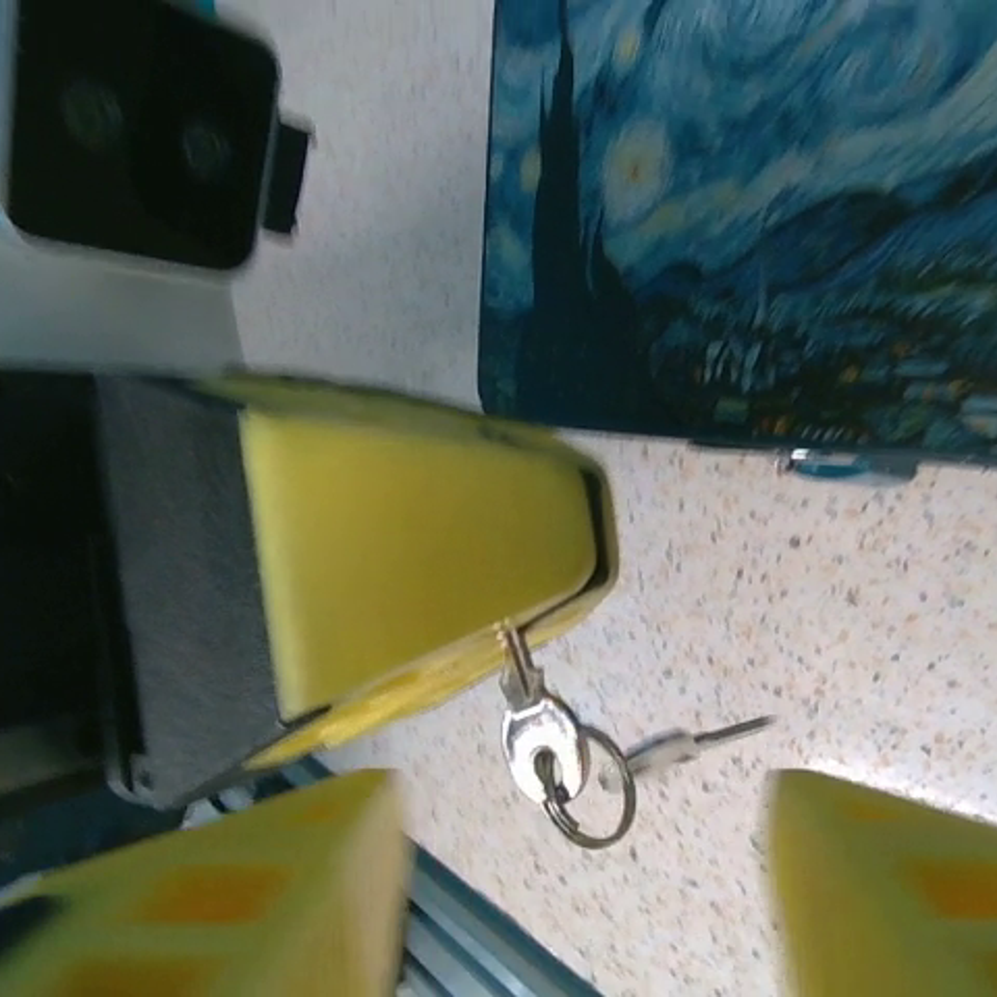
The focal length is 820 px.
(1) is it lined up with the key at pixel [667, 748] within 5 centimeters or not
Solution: no
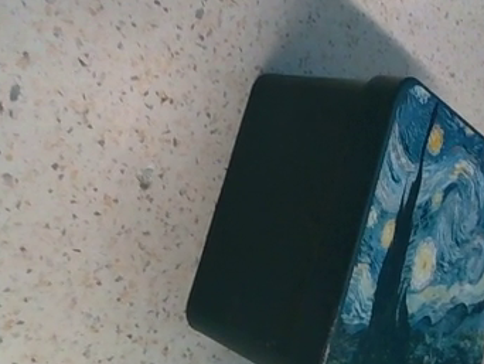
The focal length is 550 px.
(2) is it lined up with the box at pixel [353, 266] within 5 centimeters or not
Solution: no
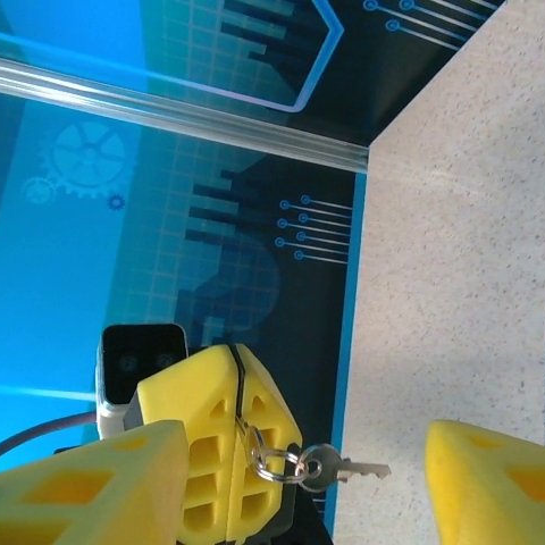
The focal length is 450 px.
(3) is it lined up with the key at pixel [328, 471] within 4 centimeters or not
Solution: no
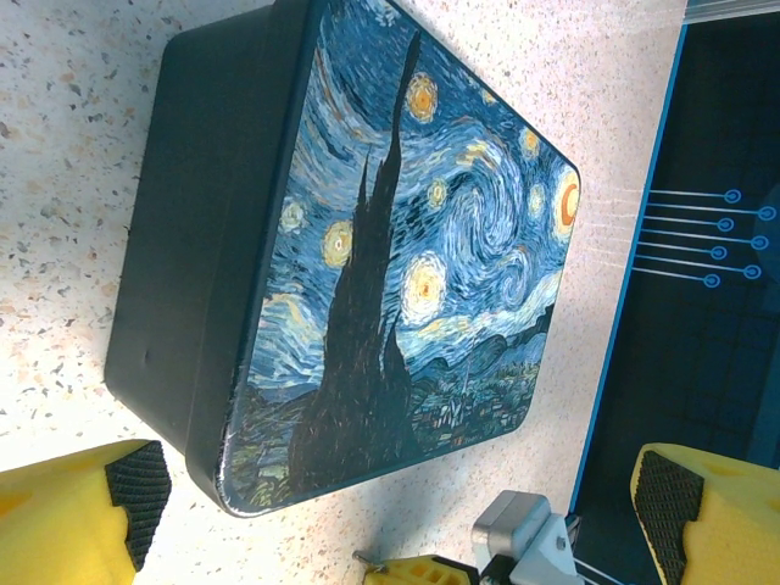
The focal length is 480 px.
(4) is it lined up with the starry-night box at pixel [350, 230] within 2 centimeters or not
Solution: no
